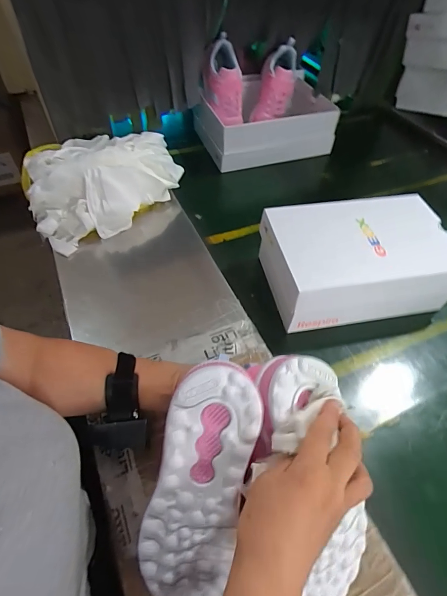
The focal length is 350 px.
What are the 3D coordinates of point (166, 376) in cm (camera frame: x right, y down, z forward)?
(-6.8, 9.2, 40.8)

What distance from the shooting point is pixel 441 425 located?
1.616 feet

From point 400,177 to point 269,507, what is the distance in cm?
92.4

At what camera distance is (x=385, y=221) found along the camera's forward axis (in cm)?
58.9

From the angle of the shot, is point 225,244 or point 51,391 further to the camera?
point 225,244

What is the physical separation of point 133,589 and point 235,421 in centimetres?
22.3

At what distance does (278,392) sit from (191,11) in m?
0.893

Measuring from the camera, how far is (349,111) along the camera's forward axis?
3.638 ft

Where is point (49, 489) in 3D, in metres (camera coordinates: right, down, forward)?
(-0.128, 0.141, 0.256)

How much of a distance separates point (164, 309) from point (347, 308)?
0.653 m

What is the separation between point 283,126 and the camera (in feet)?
2.720

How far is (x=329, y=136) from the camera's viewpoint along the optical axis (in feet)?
2.846

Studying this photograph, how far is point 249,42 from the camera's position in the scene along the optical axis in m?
0.874

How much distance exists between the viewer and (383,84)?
1.039 m

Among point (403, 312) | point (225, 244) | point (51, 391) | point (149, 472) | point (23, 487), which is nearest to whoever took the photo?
point (23, 487)

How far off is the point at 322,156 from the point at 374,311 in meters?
0.527

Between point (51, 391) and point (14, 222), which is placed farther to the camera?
point (14, 222)

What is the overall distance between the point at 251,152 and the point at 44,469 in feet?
2.620

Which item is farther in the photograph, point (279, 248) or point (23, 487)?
point (279, 248)

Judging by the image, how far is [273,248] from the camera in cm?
57.7

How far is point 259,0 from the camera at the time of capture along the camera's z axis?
79.2 cm

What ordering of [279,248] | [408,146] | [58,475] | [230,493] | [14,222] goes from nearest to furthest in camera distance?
[58,475] < [230,493] < [279,248] < [408,146] < [14,222]

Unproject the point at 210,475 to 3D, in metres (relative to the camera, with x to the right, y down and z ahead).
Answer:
(-0.011, 0.154, 0.302)
